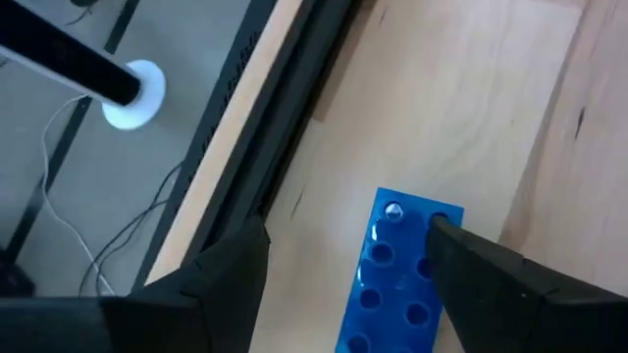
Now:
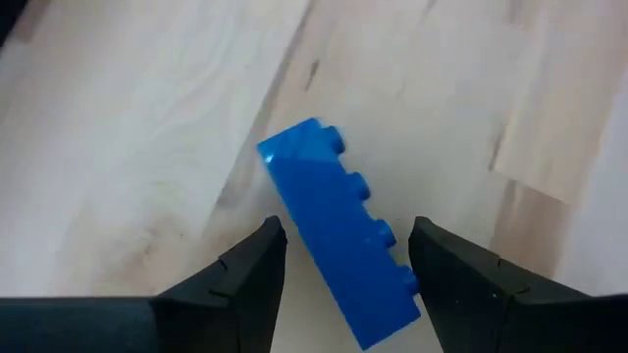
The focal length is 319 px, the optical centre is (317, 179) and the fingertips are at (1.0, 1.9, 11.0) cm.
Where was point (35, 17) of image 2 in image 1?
[327, 101]
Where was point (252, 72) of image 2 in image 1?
[515, 128]
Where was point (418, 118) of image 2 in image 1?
out of view
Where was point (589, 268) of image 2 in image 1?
out of view
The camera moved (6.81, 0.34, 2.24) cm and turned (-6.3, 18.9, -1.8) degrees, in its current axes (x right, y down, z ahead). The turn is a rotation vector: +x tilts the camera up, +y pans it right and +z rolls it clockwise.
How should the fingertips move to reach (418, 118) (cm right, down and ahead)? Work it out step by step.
Match in image 1: out of view, so can't triangulate
Depth by eye ≈ 11.9 cm
Right of the camera = (x − centre x) × depth ÷ focal length = (418 − 317) × 11.9 ÷ 319 = 3.8 cm
Down from the camera = (y − centre y) × depth ÷ focal length = (118 − 179) × 11.9 ÷ 319 = -2.3 cm
Offset = (right, down, depth) − fingertips = (3.8, -2.3, 11.9) − (1.0, 1.9, 11.0) = (2.8, -4.2, 0.9) cm
Between the fingers? no
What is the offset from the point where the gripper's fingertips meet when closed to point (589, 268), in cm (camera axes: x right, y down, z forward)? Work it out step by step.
Match in image 1: out of view, so can't triangulate
Depth by eye ≈ 11.9 cm
Right of the camera ≈ 10.3 cm
Down from the camera ≈ 3.4 cm
Offset = (right, down, depth) − fingertips = (10.3, 3.4, 11.9) − (1.0, 1.9, 11.0) = (9.3, 1.5, 0.9) cm
Between the fingers? no
